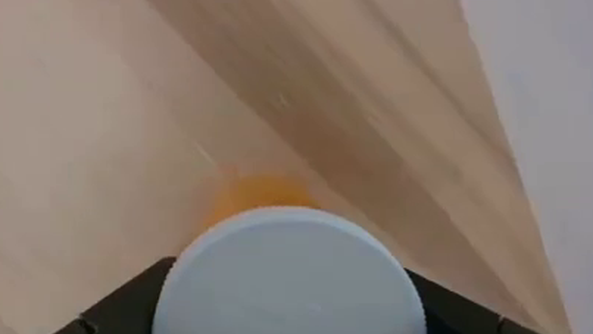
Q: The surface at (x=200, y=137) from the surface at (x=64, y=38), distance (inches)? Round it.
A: 2 inches.
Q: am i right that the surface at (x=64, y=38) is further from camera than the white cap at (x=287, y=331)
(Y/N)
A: Y.
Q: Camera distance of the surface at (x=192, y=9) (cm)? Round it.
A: 15 centimetres.
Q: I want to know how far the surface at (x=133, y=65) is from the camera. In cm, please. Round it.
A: 15 centimetres.
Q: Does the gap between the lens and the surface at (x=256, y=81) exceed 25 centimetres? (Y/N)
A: N.
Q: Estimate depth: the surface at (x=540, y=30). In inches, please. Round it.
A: 6 inches.
